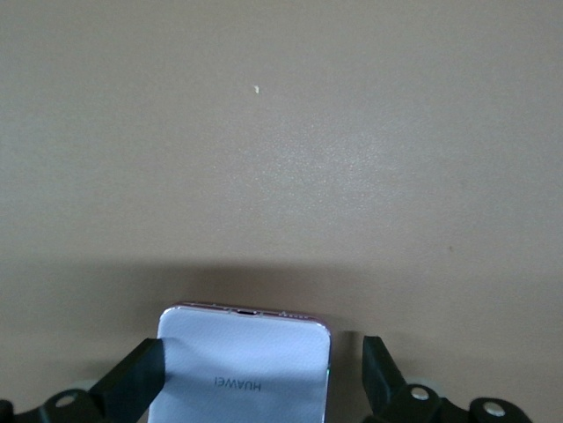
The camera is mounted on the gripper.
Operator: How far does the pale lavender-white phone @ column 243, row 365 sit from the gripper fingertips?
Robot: 0.024 m
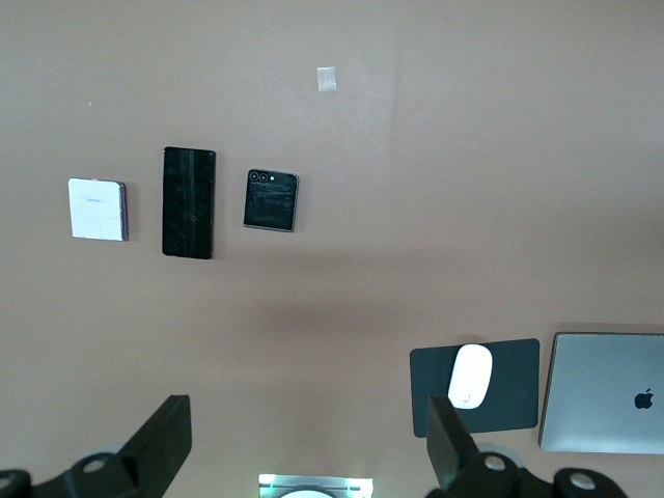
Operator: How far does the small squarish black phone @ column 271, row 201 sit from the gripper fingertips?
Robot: 0.445 m
